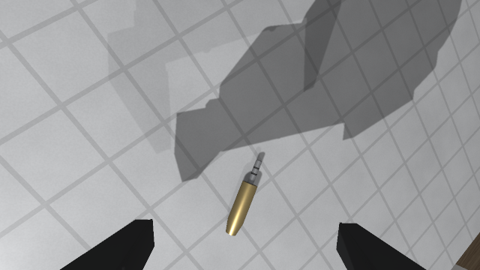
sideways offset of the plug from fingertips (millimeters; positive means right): -1
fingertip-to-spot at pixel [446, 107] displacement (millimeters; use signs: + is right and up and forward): (163, 34, 117)
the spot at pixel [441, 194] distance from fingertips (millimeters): 196
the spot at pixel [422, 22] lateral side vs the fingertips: right
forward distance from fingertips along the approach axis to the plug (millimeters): 36
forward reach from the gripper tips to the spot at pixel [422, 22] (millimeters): 117
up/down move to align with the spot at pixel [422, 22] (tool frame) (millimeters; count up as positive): 98
